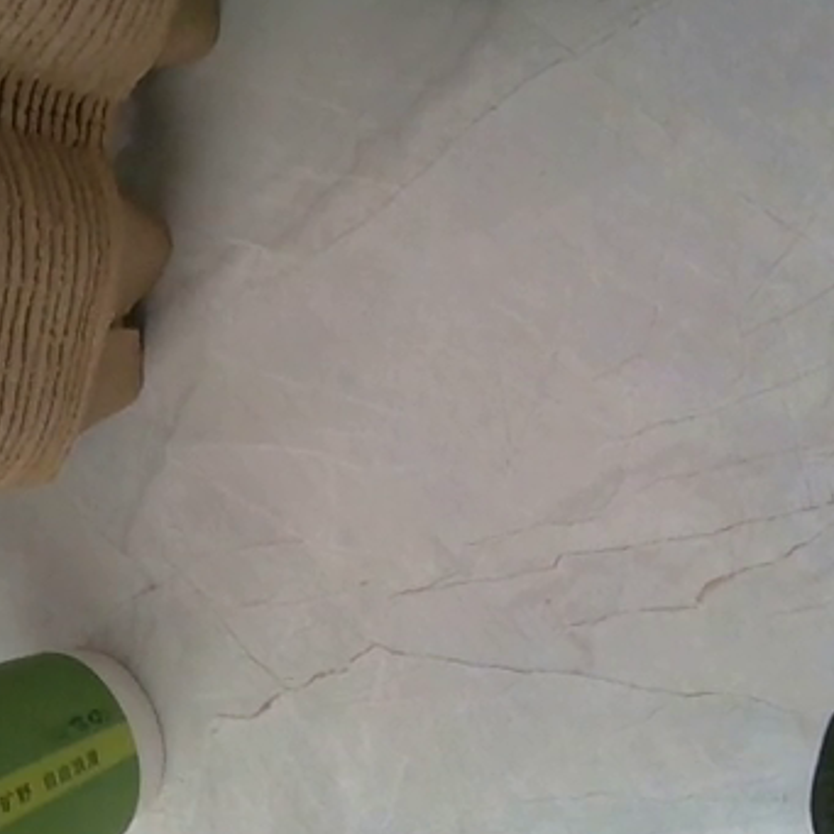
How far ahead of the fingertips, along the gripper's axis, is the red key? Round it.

This image doesn't seem to have a red key in it.

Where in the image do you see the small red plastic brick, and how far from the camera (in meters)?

This image doesn't seem to have a small red plastic brick in it.

